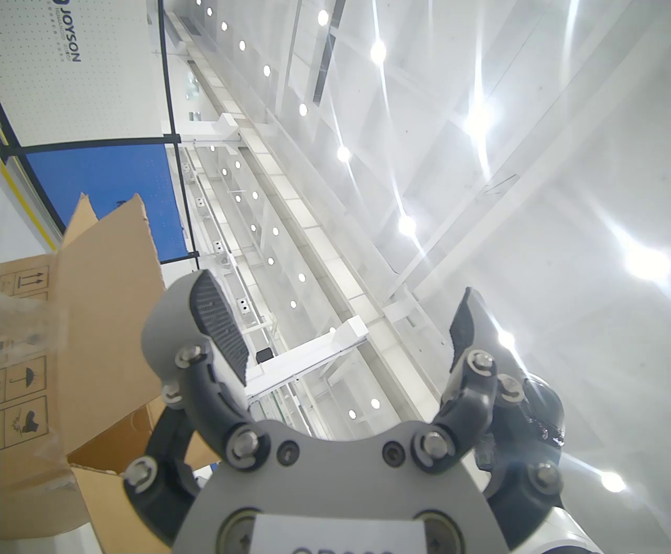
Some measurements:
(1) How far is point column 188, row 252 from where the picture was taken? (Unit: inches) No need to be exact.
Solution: 109 inches.
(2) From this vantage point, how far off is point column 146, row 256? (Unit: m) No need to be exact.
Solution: 0.24 meters.
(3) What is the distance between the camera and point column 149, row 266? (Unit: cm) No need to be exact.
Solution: 24 centimeters.
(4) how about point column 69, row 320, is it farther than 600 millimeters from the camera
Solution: Nope.
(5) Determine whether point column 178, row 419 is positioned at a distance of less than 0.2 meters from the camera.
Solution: Yep.
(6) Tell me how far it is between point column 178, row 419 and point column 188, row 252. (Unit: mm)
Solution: 3172 millimeters.
